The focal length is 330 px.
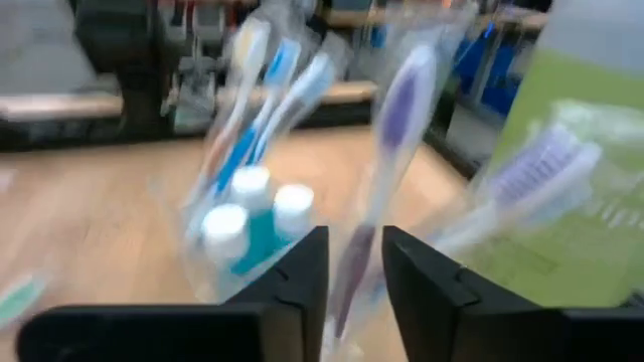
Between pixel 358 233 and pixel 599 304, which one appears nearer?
pixel 358 233

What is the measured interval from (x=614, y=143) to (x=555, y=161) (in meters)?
0.075

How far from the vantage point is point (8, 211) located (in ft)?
0.990

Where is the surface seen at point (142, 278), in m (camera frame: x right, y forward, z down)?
(-0.141, 0.251, 0.074)

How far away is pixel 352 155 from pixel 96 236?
289mm

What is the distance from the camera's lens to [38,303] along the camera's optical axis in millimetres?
224

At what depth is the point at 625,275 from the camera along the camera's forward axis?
6.85 inches

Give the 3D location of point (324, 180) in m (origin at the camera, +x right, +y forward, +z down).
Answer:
(0.001, 0.374, -0.002)

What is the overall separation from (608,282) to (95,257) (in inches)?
14.02

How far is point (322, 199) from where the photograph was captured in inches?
13.61

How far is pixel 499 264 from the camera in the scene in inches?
8.18

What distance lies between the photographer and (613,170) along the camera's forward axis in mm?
146

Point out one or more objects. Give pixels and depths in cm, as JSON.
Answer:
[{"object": "toothbrushes", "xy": [387, 131], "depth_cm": 10.1}, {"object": "wrapped toothbrush", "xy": [387, 151], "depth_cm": 10.4}]

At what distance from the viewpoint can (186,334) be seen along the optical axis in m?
0.035

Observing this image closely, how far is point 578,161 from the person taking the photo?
0.311ft

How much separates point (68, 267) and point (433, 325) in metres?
0.295

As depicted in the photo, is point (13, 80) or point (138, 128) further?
point (13, 80)
